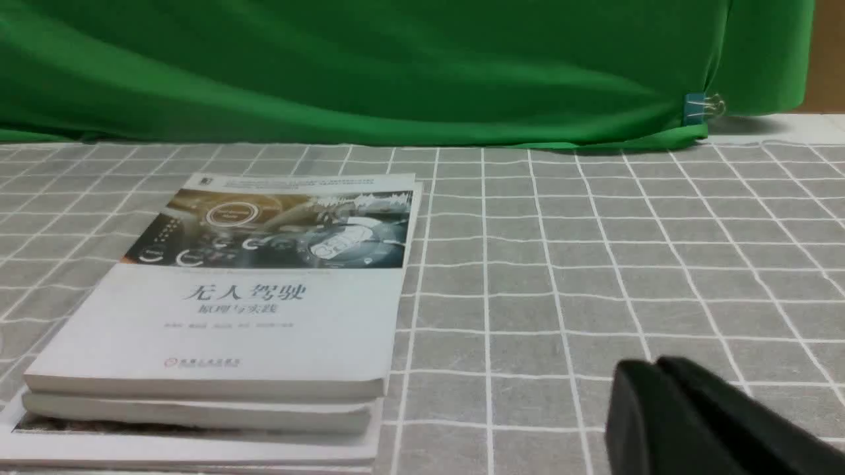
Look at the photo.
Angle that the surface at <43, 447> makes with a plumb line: 88 degrees
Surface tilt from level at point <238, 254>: 3 degrees
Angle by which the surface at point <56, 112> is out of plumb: 6 degrees
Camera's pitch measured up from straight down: 60 degrees
